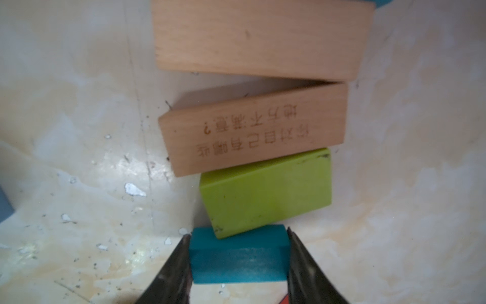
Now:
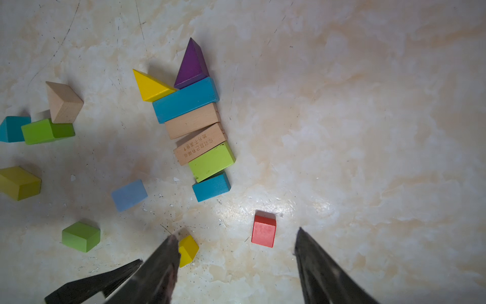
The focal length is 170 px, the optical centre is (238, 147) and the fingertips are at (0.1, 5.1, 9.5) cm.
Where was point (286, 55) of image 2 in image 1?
out of view
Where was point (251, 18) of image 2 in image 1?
out of view
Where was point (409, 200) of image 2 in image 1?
out of view
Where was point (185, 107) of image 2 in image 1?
out of view
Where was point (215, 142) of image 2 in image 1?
[314, 140]
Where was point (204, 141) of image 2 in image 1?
[284, 129]
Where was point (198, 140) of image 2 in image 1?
[265, 118]
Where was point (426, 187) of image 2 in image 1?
out of view
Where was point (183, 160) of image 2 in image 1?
[188, 161]
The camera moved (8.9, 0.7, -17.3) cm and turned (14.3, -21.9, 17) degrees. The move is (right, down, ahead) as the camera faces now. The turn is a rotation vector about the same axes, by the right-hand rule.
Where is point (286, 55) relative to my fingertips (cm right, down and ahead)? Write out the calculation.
In image 1: out of view, so can't triangulate
Depth by eye ≈ 21.4 cm
Right of the camera ≈ 6.1 cm
Down from the camera ≈ -10.8 cm
Offset = (right, down, depth) - fingertips = (6.1, -10.8, 21.4) - (0.1, 5.1, 9.5) = (6.0, -15.9, 11.9) cm
Between the fingers? no
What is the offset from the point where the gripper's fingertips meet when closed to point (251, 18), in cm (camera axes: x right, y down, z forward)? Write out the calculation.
In image 1: out of view, so can't triangulate
Depth by eye ≈ 21.6 cm
Right of the camera ≈ 1.7 cm
Down from the camera ≈ -15.3 cm
Offset = (right, down, depth) - fingertips = (1.7, -15.3, 21.6) - (0.1, 5.1, 9.5) = (1.6, -20.4, 12.1) cm
Between the fingers? no
